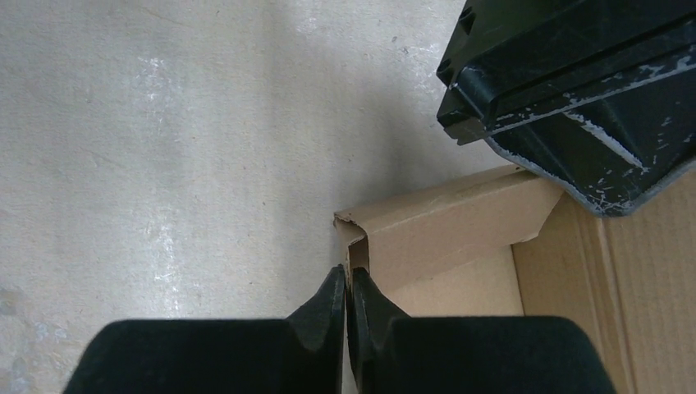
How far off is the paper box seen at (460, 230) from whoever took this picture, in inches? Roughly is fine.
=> Roughly 6 inches from the viewpoint.
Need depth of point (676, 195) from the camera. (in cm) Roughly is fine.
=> Point (676, 195) sits about 12 centimeters away.
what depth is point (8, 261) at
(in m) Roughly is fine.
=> Around 0.16 meters.
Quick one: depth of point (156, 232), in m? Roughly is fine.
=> Estimated at 0.17 meters.
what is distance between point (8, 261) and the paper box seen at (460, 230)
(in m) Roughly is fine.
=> Looks like 0.20 meters.
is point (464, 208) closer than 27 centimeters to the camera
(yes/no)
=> Yes
